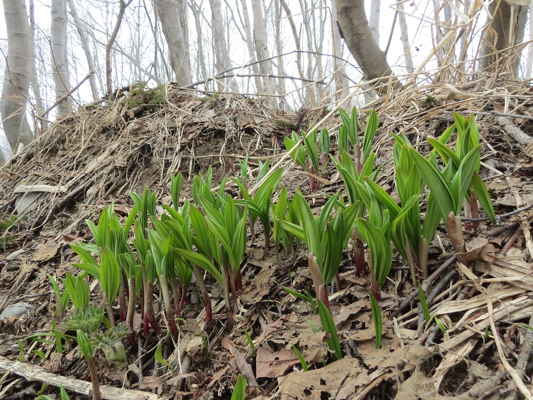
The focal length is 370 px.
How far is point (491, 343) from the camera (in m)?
0.28
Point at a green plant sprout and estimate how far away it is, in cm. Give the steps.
Location: (144, 256)
Endpoints: (144, 188), (148, 333)
Size in pixels = √((148 − 144)² + (333 − 188)²) = 145 px
Actual size ≈ 17.3 cm
Depth = focal length × actual size / size in pixels = 370 × 17.3 / 145 = 44.1 cm
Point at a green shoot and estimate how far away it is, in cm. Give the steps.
Location: (330, 329)
Endpoints: (319, 300), (339, 359)
Size in pixels = √((339 − 319)² + (359 − 300)²) = 62 px
Actual size ≈ 5.6 cm
Depth = focal length × actual size / size in pixels = 370 × 5.6 / 62 = 33.4 cm
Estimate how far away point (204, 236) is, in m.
0.44
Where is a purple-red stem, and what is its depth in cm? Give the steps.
Location: (474, 211)
Endpoints: (473, 190), (476, 231)
Size in pixels = √((476 − 473)² + (231 − 190)²) = 41 px
Actual size ≈ 4.6 cm
Depth = focal length × actual size / size in pixels = 370 × 4.6 / 41 = 41.5 cm
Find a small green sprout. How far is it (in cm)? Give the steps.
Location: (377, 320)
Endpoints: (371, 293), (380, 348)
Size in pixels = √((380 − 371)² + (348 − 293)²) = 56 px
Actual size ≈ 4.9 cm
Depth = focal length × actual size / size in pixels = 370 × 4.9 / 56 = 32.4 cm
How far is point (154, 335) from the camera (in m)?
0.44
